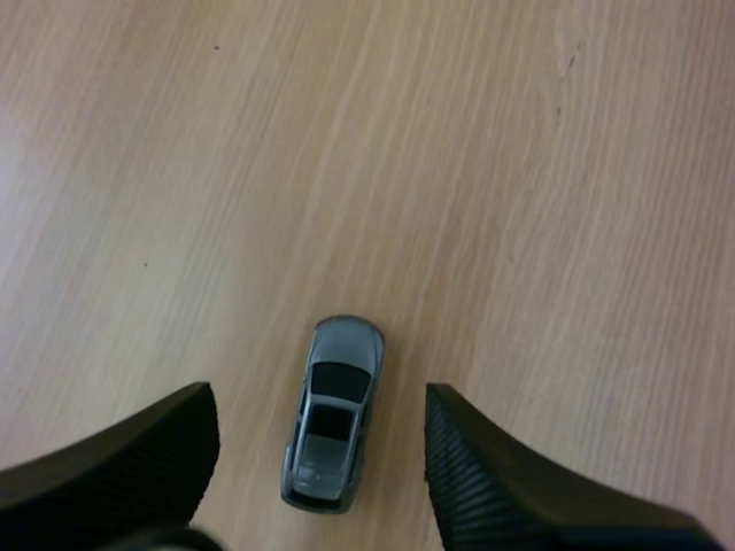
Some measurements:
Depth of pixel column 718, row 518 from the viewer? The estimated depth of pixel column 718, row 518 from the camera is 15.5 centimeters.
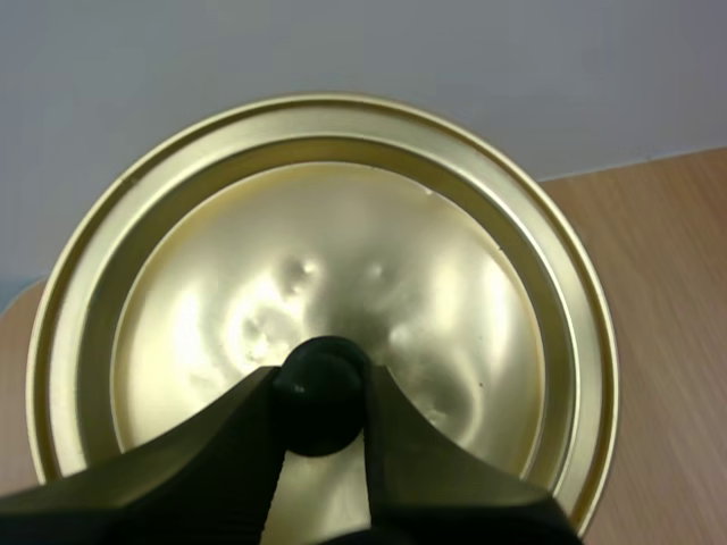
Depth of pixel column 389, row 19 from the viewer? The estimated depth of pixel column 389, row 19 from the camera is 20.9 centimeters.
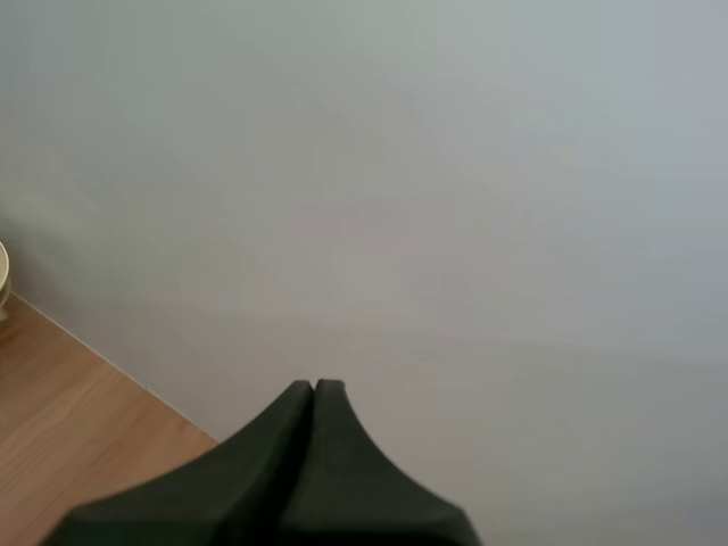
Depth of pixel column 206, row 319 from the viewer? The estimated depth of pixel column 206, row 319 from the camera is 49.5 centimeters.
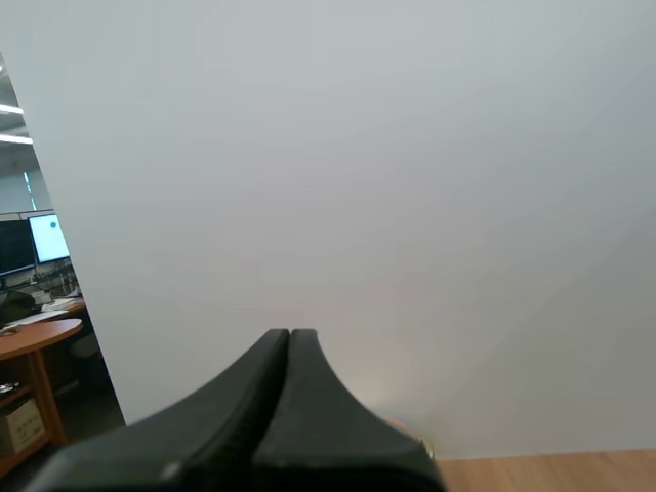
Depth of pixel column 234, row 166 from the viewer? The estimated depth of pixel column 234, row 166 from the camera is 50.3 centimeters.
